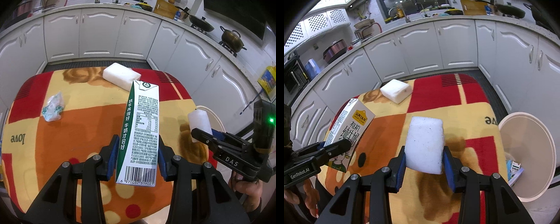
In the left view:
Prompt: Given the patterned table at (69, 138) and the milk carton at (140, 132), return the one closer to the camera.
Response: The milk carton

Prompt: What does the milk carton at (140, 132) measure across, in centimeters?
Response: 3.6 centimeters

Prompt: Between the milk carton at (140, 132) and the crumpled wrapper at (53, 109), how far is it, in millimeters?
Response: 181 millimeters

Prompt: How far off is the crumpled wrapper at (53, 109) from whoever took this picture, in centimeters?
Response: 16.2 centimeters

